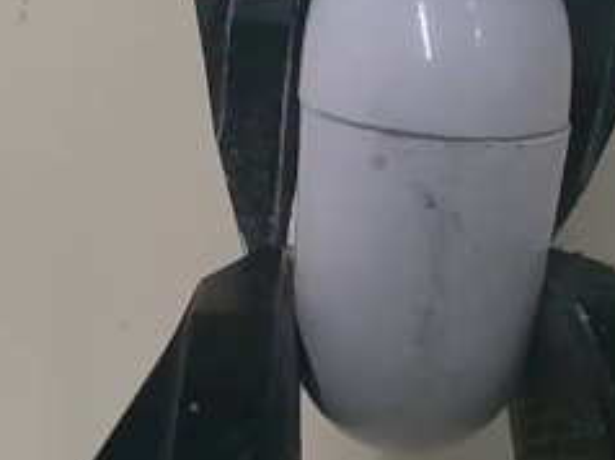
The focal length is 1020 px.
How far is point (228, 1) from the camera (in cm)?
9.7
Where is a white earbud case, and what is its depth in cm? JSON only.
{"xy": [430, 195], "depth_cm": 7.5}
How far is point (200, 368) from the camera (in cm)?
6.9
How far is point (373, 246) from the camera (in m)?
0.08
